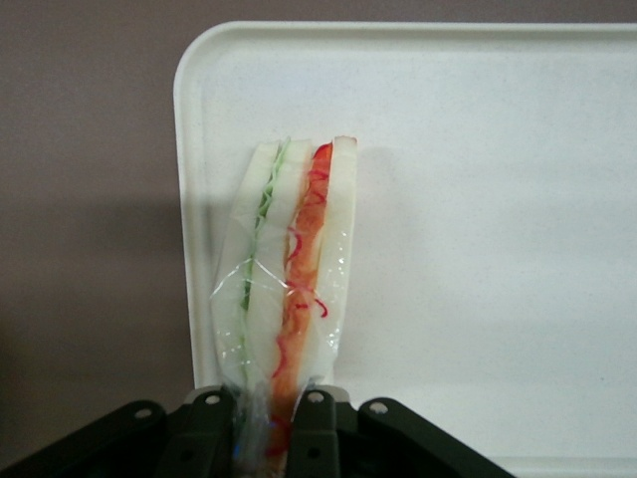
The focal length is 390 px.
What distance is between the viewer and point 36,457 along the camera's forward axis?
9.3 centimetres

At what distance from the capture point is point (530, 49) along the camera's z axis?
0.634ft

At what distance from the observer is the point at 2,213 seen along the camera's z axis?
21.6cm

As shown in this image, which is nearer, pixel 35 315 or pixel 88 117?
pixel 88 117

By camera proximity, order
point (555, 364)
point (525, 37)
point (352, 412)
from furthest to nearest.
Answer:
point (555, 364) → point (525, 37) → point (352, 412)

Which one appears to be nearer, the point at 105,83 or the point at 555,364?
the point at 105,83

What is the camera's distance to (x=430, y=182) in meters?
0.207

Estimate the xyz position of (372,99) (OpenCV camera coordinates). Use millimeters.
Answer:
(27, -75, 199)

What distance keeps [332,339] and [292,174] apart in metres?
0.073

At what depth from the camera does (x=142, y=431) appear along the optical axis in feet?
0.339

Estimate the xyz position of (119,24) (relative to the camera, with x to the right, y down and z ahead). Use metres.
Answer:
(-0.102, -0.112, 0.195)

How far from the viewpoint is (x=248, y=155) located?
0.205 metres

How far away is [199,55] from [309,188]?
9.8 centimetres

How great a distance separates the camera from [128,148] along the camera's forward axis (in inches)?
8.18

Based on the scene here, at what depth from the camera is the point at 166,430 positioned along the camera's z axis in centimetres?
11.2

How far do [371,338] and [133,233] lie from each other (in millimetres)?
148

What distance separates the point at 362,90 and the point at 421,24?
42mm

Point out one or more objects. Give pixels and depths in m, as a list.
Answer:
- sandwich (289, 270): 0.141 m
- tray (498, 199): 0.208 m
